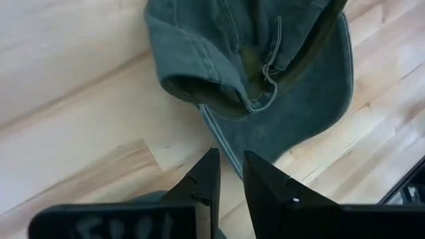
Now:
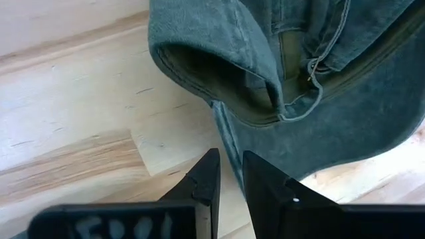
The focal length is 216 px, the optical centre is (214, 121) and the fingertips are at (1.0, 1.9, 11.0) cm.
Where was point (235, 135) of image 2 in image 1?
[219, 126]
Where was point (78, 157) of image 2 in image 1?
[109, 164]
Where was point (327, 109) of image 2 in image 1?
[285, 97]
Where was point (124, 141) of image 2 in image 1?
[140, 148]
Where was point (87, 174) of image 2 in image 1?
[116, 177]
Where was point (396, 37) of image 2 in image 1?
[317, 41]
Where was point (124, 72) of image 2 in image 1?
[133, 97]
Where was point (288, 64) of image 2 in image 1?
[250, 70]
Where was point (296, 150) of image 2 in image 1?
[269, 133]
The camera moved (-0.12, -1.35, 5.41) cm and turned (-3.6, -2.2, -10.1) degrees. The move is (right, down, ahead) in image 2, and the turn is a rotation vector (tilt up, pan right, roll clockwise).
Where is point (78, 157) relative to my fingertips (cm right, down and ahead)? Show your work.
Same point in image 1: (109, 164)
Lens distortion: small
Corrected for the turn = (109, 164) rotated by (3.6, 2.2, 10.1) degrees = (115, 132)
Disparity in x = 115 - 78 = 37 px
Pixels from centre = 115 - 214 = -99 px
Depth = (focal length * move right - pixels from centre * move ahead) / disparity = (216 * (-0.12) - (-99) * 5.41) / 37 = (-25.92 - (-535.59)) / 37 = 509.67 / 37 = 13.8 cm
Right of the camera = (x - centre x) * depth / focal length = (78 - 214) * 13.8 / 216 = -8.7 cm
Down from the camera = (y - centre y) * depth / focal length = (157 - 121) * 13.8 / 216 = 2.3 cm
Offset = (right, down, depth) - fingertips = (-8.7, 2.3, 13.8) - (1.0, 1.9, 11.0) = (-9.7, 0.4, 2.8) cm
Is that point where the fingertips would close? no
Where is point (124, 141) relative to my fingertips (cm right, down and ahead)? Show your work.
Same point in image 1: (140, 148)
Lens distortion: small
Corrected for the turn = (140, 148) rotated by (3.6, 2.2, 10.1) degrees = (147, 122)
Disparity in x = 147 - 124 = 23 px
Pixels from centre = 147 - 214 = -67 px
Depth = (focal length * move right - pixels from centre * move ahead) / disparity = (216 * (-0.12) - (-67) * 5.41) / 23 = (-25.92 - (-362.47)) / 23 = 336.55 / 23 = 14.6 cm
Right of the camera = (x - centre x) * depth / focal length = (124 - 214) * 14.6 / 216 = -6.1 cm
Down from the camera = (y - centre y) * depth / focal length = (141 - 121) * 14.6 / 216 = 1.4 cm
Offset = (right, down, depth) - fingertips = (-6.1, 1.4, 14.6) - (1.0, 1.9, 11.0) = (-7.1, -0.5, 3.6) cm
Is that point where the fingertips would close? no
